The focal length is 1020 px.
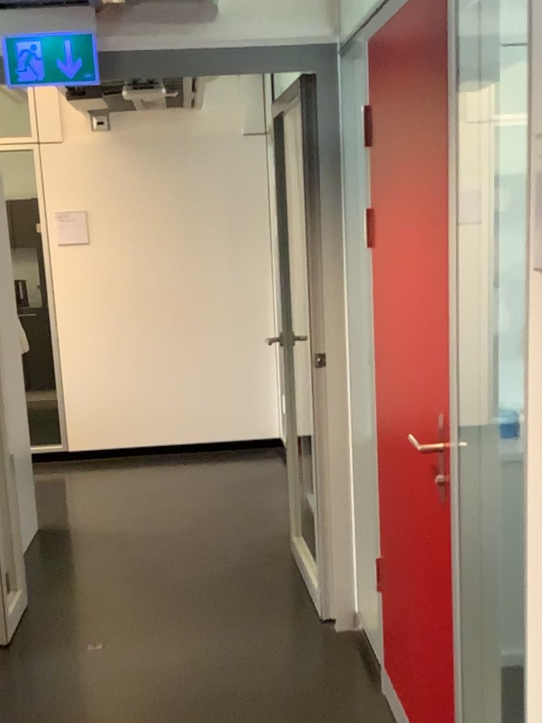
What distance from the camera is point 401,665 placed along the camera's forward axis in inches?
116

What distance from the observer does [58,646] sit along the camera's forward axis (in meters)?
3.95

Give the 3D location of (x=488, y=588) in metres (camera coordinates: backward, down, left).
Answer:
(-2.27, 0.51, -0.49)

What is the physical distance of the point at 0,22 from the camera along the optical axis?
3.55 metres

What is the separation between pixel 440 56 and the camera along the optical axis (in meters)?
2.33

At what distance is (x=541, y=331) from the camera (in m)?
1.65

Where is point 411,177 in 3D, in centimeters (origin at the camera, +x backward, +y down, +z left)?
(-249, -44, -34)

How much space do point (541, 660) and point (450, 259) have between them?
3.29ft

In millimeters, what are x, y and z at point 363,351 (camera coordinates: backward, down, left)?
(-3624, -34, -326)

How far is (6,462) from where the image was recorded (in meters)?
4.20

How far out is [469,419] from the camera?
7.57 feet

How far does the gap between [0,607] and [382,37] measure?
2723mm

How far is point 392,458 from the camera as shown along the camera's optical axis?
286 centimetres

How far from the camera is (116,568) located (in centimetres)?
488

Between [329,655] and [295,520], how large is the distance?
2.53 ft

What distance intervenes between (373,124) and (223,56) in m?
1.19
